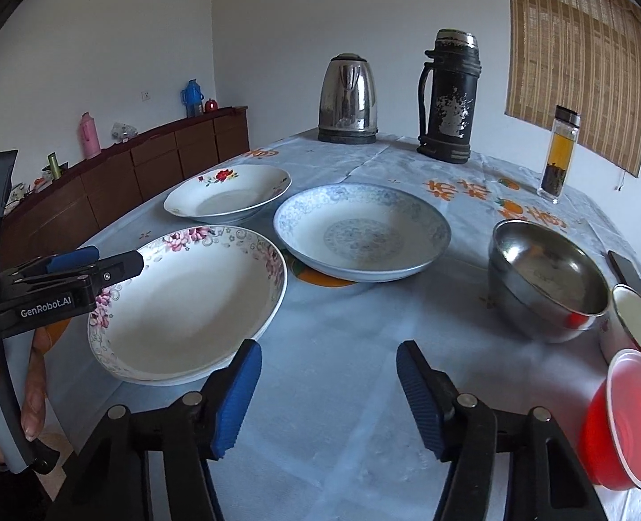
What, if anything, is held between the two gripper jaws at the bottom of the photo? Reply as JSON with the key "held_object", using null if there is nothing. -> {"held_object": null}
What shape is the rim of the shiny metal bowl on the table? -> Round
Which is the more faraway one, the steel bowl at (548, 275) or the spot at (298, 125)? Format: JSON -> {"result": "spot at (298, 125)"}
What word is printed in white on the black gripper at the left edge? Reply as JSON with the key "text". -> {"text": "GenRobot"}
